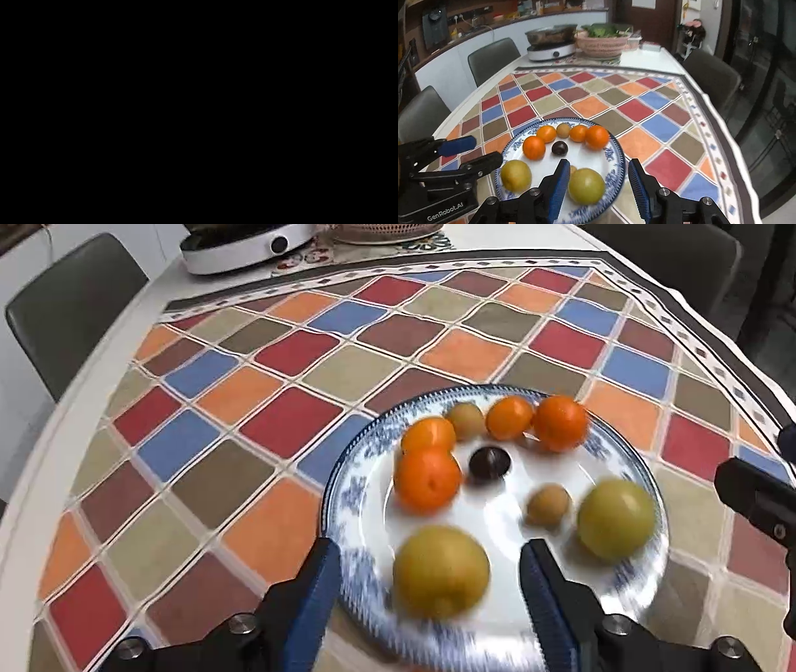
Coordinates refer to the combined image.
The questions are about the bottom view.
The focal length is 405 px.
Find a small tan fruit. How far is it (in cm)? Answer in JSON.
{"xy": [547, 504], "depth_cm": 22.9}
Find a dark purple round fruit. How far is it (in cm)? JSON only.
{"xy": [490, 463], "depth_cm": 25.0}
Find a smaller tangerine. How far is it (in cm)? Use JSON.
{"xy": [428, 437], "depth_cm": 25.8}
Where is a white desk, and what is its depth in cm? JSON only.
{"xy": [487, 230], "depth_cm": 65.8}
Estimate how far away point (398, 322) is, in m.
0.411
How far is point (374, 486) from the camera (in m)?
0.256
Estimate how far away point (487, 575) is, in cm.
18.7
